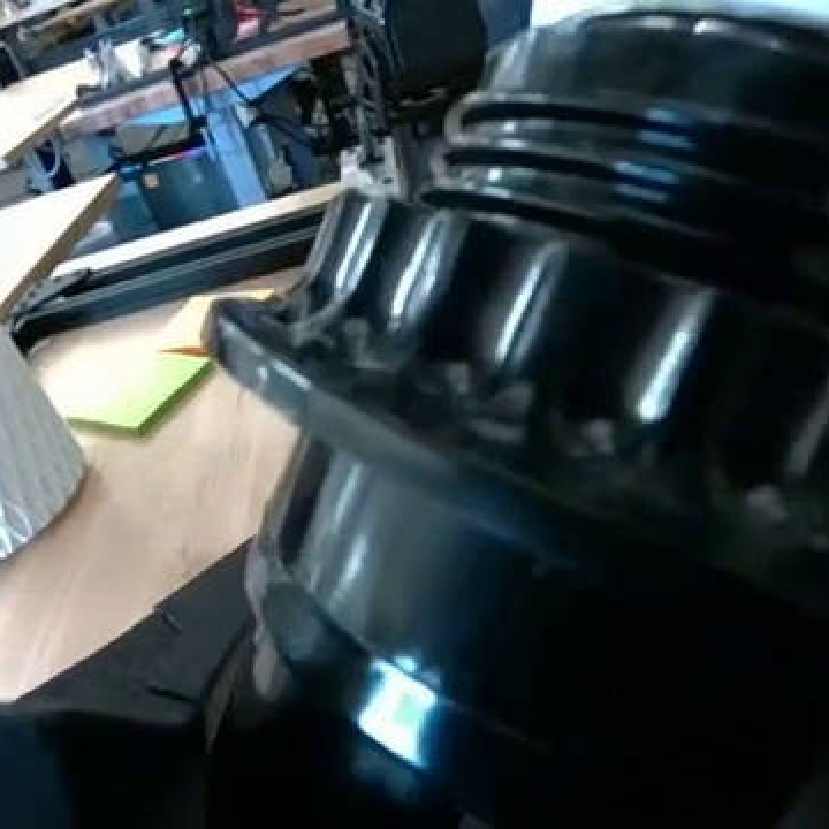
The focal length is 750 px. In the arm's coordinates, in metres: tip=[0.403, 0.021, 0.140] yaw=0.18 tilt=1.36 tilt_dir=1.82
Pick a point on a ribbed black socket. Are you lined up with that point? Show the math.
Ribbed black socket: pixel (694, 392)
Spot straight below the gripper: below the picture
Offset right in the picture ~ 0.030 m
Offset up in the picture ~ -0.032 m (as if seen from straight overhead; perspective puts the point's pixel above the landing spot)
Picture right, in the arm's axes = (cos(yaw), sin(yaw)) = (cos(0.18), sin(0.18)) = (0.984, 0.179)
Picture up, in the arm's axes = (-sin(yaw), cos(yaw)) = (-0.179, 0.984)
Move = offset right * picture right + offset up * picture up = 0.030 * (0.984, 0.179) + (-0.032) * (-0.179, 0.984) = (0.035, -0.026) m
Goal = tip + move = (0.403, 0.021) + (0.035, -0.026) = (0.438, -0.005) m
Length of the move = sqrt(0.035**2 + (-0.026)**2) = 0.044 m
Lined up (within 0.02 m)? 0.044 >= 0.02, so no
